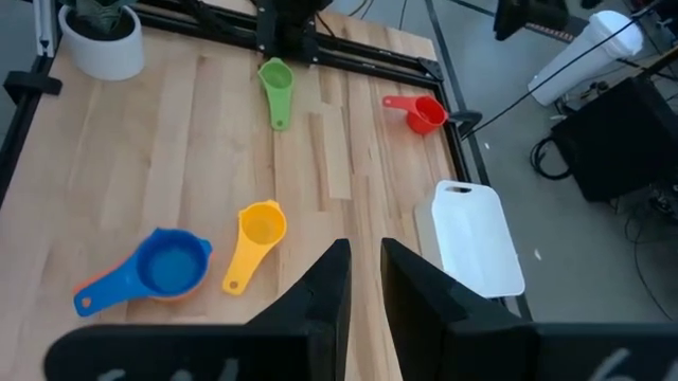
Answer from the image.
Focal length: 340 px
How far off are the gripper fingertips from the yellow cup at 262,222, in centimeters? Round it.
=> 41
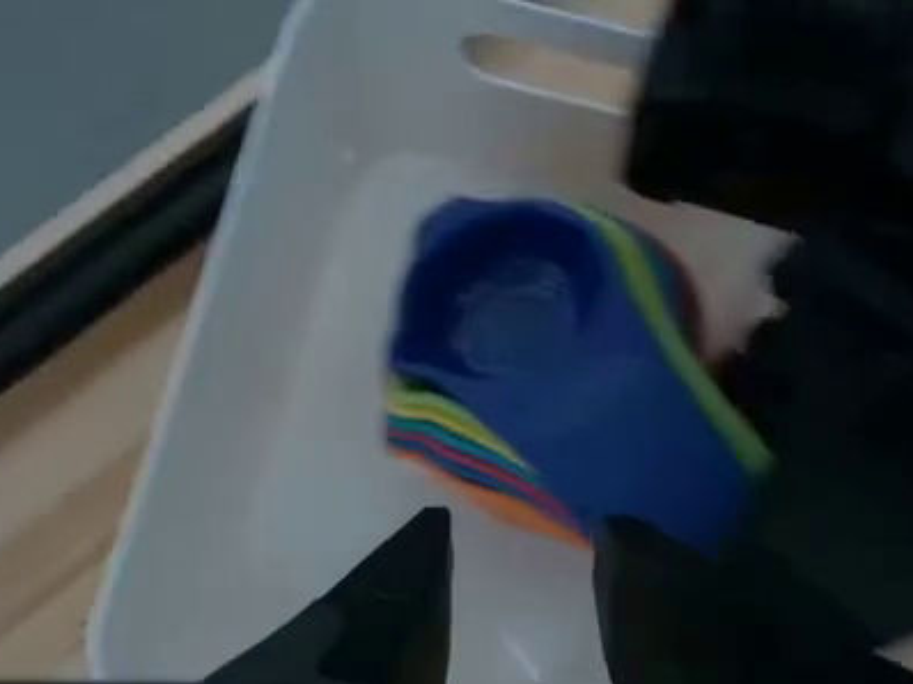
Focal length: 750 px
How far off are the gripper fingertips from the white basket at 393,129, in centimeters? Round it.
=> 19
